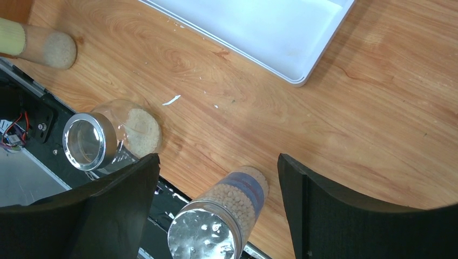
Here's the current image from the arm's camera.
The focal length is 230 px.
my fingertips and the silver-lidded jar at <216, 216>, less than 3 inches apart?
yes

